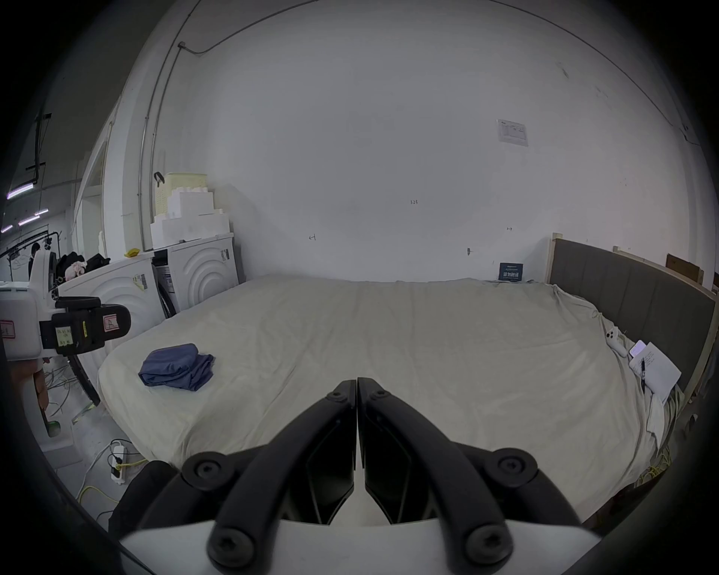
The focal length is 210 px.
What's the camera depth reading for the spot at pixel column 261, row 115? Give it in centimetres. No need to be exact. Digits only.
111
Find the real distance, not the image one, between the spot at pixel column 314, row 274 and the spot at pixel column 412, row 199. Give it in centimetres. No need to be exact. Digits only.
80
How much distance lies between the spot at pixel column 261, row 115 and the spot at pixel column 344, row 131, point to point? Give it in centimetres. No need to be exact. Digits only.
69
